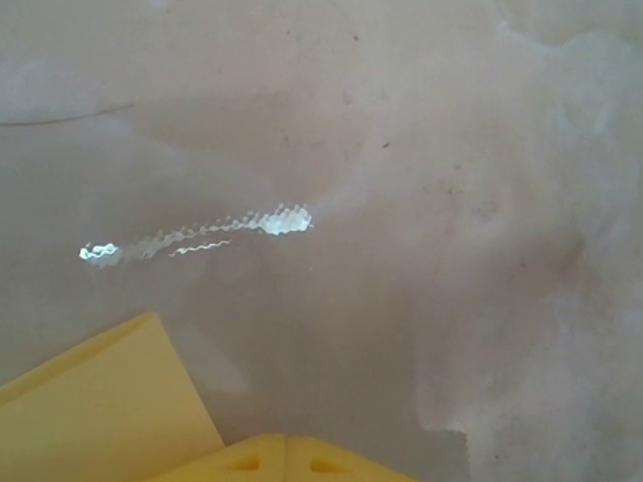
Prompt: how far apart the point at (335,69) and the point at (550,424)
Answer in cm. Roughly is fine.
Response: 9 cm or so.

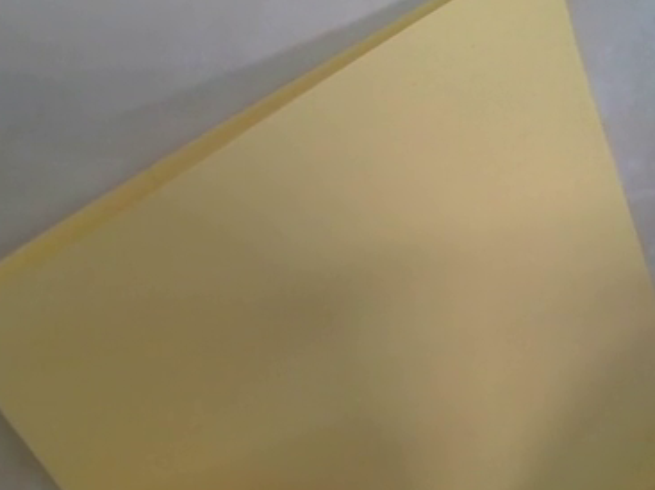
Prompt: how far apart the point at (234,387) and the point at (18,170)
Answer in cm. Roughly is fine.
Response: 4 cm or so.

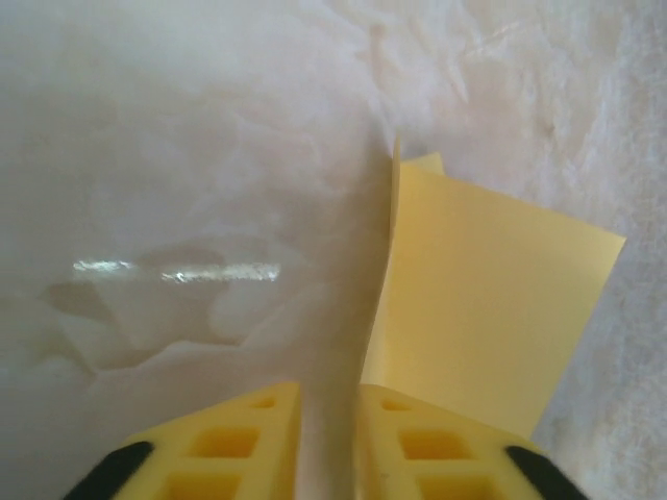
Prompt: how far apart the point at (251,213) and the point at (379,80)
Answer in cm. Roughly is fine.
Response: 7 cm or so.

